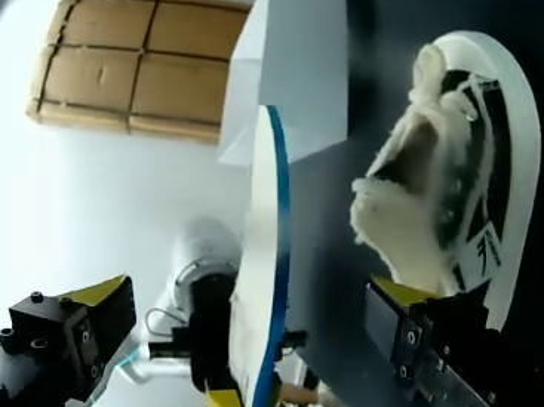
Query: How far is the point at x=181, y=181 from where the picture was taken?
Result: 1.54 m.
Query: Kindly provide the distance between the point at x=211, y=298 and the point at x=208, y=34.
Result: 1.54 m.
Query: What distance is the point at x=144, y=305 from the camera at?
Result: 1.47 m.
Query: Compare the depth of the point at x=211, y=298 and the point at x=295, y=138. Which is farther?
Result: The point at x=295, y=138.
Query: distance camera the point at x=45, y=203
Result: 1.34 m.
